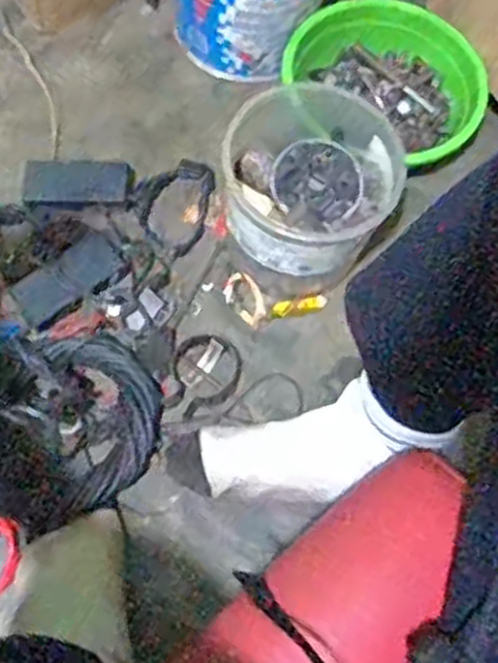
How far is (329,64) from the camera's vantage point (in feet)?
3.19

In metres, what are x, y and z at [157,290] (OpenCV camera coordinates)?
(-0.097, -0.043, 0.863)

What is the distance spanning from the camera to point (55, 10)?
979 millimetres

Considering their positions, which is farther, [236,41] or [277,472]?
[236,41]

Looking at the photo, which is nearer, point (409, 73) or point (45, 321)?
point (45, 321)

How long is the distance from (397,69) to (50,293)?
19.03 inches

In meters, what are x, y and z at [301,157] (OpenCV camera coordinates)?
(0.052, -0.173, 0.802)

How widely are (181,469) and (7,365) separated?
199 mm

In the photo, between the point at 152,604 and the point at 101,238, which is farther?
the point at 101,238

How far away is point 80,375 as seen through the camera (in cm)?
81.0

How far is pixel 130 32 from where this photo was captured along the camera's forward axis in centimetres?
100.7

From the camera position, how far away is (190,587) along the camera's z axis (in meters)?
0.76

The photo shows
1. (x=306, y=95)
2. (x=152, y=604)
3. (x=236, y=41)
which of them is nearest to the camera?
(x=152, y=604)

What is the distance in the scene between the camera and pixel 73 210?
882 millimetres

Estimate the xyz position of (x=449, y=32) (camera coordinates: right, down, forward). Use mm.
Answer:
(232, -344, 923)

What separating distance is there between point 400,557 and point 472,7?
609 millimetres

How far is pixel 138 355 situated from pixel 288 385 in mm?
157

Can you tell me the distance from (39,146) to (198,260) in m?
0.27

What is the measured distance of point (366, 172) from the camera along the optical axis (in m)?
0.80

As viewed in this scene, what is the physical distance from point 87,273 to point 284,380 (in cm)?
23.7

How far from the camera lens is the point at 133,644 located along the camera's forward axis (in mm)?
723

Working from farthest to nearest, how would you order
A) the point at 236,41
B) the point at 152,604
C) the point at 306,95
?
1. the point at 236,41
2. the point at 306,95
3. the point at 152,604

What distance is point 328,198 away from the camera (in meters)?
0.80
